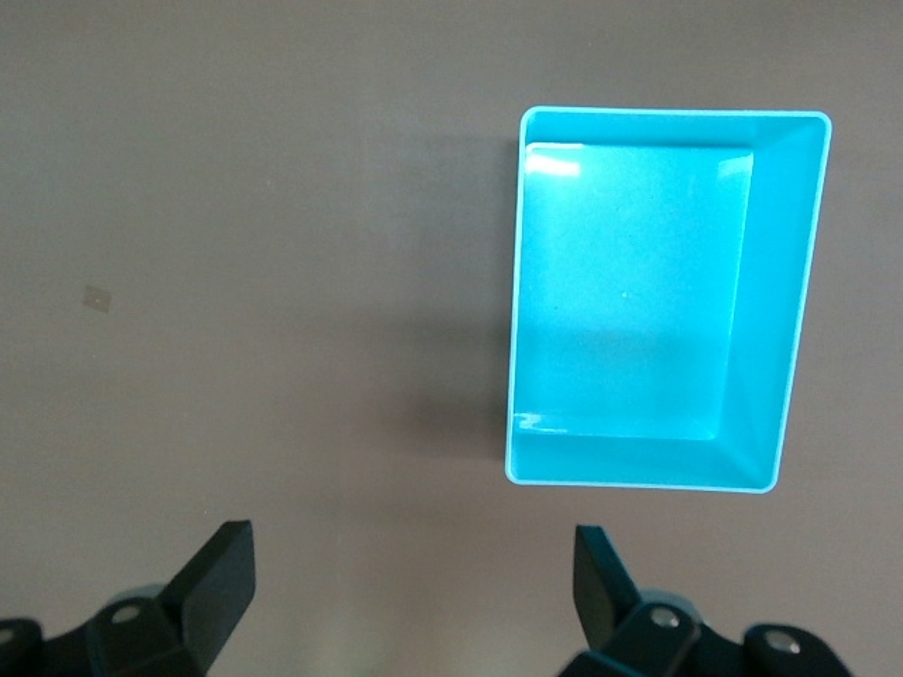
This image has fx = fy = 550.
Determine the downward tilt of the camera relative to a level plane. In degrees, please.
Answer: 79
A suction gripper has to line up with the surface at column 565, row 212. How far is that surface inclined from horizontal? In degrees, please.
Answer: 0
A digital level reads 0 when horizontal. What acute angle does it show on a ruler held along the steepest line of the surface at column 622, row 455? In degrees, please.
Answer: 88
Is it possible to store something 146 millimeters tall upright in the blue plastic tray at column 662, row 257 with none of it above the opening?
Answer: no
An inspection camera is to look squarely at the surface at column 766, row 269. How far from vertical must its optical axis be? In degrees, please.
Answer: 87
